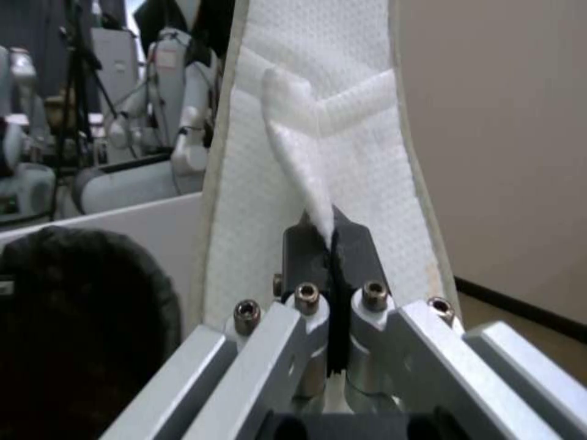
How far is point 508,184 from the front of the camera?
1.181m

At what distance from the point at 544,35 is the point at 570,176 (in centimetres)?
38.6

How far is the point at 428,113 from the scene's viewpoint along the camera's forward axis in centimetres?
134.7

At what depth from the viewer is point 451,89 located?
1.267m

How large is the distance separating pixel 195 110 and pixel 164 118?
23.1 centimetres

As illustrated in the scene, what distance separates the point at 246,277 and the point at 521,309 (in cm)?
145.0

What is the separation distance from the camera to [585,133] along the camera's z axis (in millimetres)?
1010

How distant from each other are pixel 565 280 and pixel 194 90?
1.528 meters

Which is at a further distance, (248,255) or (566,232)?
(566,232)

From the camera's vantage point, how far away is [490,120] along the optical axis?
1188 millimetres

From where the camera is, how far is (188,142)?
1.149m

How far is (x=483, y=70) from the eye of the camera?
1.177 meters

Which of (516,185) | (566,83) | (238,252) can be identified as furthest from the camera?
(516,185)

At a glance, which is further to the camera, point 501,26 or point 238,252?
point 501,26

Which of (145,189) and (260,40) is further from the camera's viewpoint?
(145,189)

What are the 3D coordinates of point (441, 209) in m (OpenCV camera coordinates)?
(0.681, -0.036, 1.369)

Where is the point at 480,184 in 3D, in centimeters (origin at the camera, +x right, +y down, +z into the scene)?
(78.6, -11.2, 124.9)

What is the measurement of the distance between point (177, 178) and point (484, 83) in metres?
1.256

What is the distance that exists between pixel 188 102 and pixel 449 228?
1.215m

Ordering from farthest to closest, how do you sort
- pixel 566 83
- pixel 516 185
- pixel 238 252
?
pixel 516 185, pixel 566 83, pixel 238 252

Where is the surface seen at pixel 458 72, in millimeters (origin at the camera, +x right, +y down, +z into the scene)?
(689, -463, 1237)

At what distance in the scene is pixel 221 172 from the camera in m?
0.148

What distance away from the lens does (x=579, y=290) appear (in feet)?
3.562
